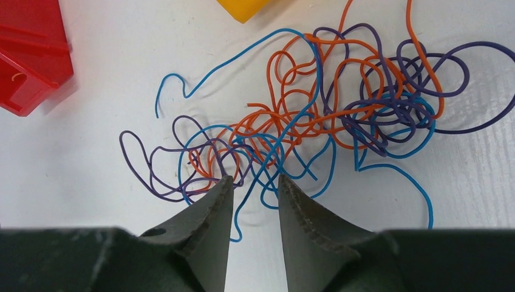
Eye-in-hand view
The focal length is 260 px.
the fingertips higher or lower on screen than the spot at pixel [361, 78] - lower
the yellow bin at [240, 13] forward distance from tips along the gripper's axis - 8.5 centimeters
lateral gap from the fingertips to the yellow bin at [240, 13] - 0.9 centimeters left
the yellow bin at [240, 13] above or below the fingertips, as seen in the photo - above
